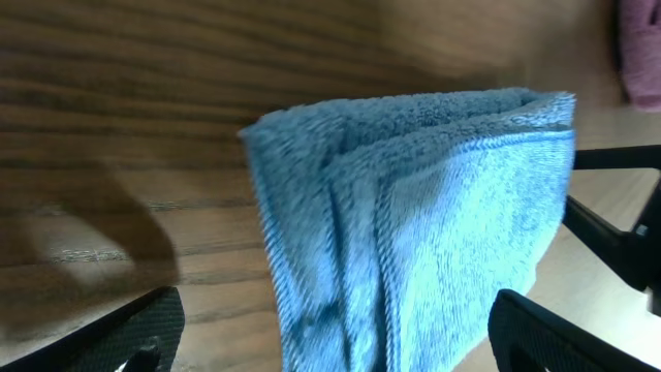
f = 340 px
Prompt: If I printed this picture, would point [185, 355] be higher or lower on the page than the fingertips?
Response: In the picture, point [185, 355] appears lower than the fingertips.

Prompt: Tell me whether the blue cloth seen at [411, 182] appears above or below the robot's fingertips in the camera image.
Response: The blue cloth seen at [411, 182] appears above the robot's fingertips in the camera image.

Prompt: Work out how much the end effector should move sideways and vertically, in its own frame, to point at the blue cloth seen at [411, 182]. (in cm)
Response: It's 2.7cm to the right and 2.4cm up in the gripper's frame.

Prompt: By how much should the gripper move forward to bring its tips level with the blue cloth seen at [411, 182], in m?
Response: Approximately 0.032m.

